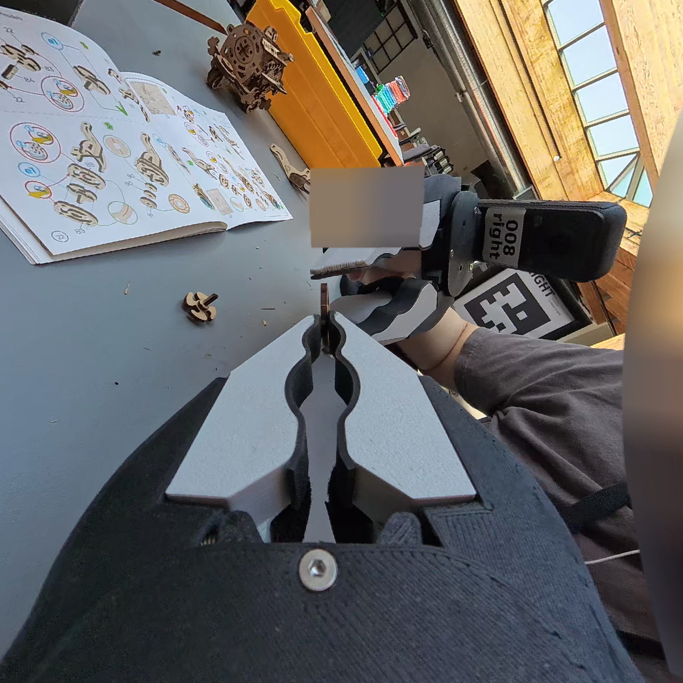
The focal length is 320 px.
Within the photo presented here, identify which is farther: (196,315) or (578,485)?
(578,485)

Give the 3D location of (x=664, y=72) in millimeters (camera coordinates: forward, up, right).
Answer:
(3307, 2605, 3118)

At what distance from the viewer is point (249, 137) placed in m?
0.408

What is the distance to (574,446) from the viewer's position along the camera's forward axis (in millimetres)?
311

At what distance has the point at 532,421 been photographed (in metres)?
0.351

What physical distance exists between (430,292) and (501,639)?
0.193 m

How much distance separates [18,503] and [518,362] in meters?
0.449

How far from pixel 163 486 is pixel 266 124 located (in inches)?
22.04

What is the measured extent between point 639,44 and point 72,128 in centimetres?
503.1

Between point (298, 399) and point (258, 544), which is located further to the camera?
point (298, 399)

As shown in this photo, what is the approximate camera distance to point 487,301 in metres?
0.897

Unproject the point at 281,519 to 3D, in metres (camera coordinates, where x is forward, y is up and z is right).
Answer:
(0.188, -0.105, -0.036)

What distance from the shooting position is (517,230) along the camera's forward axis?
22.4 centimetres

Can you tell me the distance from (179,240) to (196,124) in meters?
0.155

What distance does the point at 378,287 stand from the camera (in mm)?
241

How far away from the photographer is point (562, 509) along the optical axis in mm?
284

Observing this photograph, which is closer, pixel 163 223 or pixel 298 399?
pixel 298 399

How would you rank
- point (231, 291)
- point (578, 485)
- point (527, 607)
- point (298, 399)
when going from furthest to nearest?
point (578, 485)
point (231, 291)
point (298, 399)
point (527, 607)

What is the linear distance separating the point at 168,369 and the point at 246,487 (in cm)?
13.3

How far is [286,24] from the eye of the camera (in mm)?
449

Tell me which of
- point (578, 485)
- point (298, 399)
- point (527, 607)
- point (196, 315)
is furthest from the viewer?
point (578, 485)

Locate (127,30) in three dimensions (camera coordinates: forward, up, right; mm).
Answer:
(291, 285, -197)

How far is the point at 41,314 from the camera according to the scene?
0.135 metres
